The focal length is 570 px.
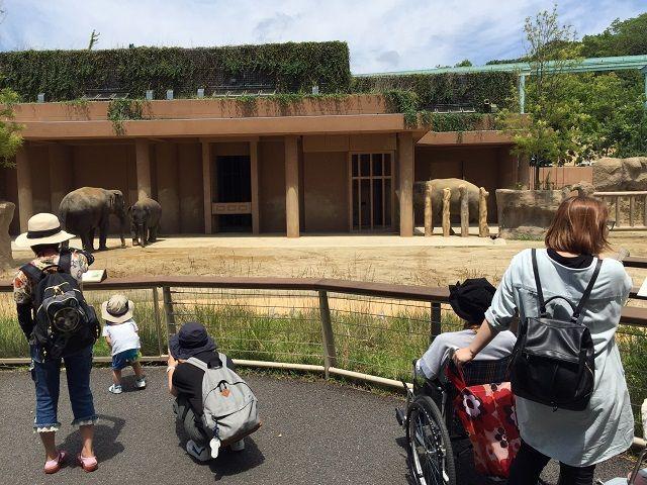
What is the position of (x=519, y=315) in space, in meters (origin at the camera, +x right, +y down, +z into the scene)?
(0.84, 0.32, 2.47)

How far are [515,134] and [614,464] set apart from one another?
19155 mm

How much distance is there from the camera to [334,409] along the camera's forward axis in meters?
4.31

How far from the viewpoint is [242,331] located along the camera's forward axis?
5535mm

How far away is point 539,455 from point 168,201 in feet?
67.2

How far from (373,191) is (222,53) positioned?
927 cm

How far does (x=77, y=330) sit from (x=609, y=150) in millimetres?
38387

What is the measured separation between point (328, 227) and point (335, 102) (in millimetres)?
4632

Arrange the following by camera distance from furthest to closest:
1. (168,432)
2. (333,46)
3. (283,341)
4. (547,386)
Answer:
(333,46), (283,341), (168,432), (547,386)

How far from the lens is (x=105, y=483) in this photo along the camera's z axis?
3367 mm

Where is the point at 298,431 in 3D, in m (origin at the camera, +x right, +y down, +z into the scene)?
(-0.17, 1.31, 3.96)

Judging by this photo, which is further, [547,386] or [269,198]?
[269,198]

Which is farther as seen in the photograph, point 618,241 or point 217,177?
point 217,177

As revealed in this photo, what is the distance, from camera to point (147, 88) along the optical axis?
80.1 ft

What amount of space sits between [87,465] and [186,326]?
101 centimetres

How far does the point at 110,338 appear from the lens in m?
4.91

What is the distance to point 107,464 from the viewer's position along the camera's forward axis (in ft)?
11.8

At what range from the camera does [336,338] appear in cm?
521

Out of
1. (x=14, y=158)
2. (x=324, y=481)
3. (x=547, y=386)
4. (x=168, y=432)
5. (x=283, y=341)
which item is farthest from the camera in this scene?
(x=14, y=158)

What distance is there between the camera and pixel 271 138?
20.9 m

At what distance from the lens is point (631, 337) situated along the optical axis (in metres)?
4.04

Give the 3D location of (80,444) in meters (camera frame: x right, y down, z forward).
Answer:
(-1.65, 1.37, 3.88)

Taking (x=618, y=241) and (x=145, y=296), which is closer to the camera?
(x=145, y=296)
